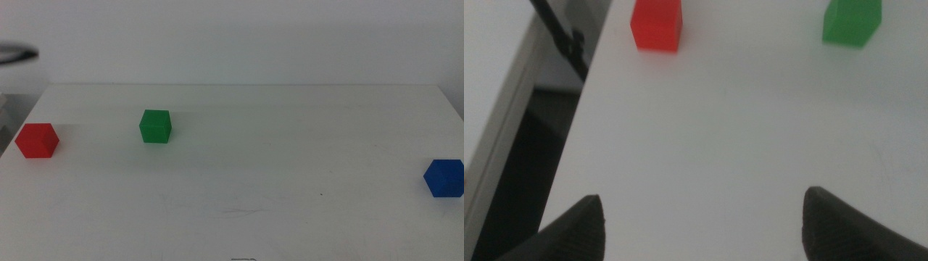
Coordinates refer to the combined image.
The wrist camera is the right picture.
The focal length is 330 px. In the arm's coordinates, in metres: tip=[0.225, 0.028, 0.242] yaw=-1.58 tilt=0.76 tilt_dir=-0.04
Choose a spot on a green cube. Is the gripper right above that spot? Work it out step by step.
Green cube: at (852, 21)
Spot straight below the gripper: (699, 248)
Gap right in the image: about 0.185 m
Gap up in the image: about 0.242 m
Image right, in the arm's axes = (cos(yaw), sin(yaw)) = (cos(-1.58), sin(-1.58)) = (-0.009, -1.000)
Image up, in the arm's axes = (-sin(yaw), cos(yaw)) = (1.000, -0.009)
Move = gap right * image right + gap up * image up = 0.185 * (-0.009, -1.000) + 0.242 * (1.000, -0.009) = (0.240, -0.187) m
New position = tip + move = (0.225, 0.028) + (0.240, -0.187) = (0.465, -0.159) m
Distance to move = sqrt(0.240^2 + (-0.187)^2) = 0.304 m
Lined up (within 0.02 m)? 0.304 >= 0.02, so no
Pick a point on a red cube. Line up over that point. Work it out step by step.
Red cube: at (657, 26)
Spot straight below the gripper: (699, 248)
Gap right in the image: about -0.039 m
Gap up in the image: about 0.236 m
Image right, in the arm's axes = (cos(yaw), sin(yaw)) = (cos(-1.58), sin(-1.58)) = (-0.009, -1.000)
Image up, in the arm's axes = (-sin(yaw), cos(yaw)) = (1.000, -0.009)
Move = gap right * image right + gap up * image up = -0.039 * (-0.009, -1.000) + 0.236 * (1.000, -0.009) = (0.236, 0.037) m
New position = tip + move = (0.225, 0.028) + (0.236, 0.037) = (0.461, 0.065) m
Distance to move = sqrt(0.236^2 + 0.037^2) = 0.239 m
Already lined up (within 0.02 m)? 0.239 >= 0.02, so no
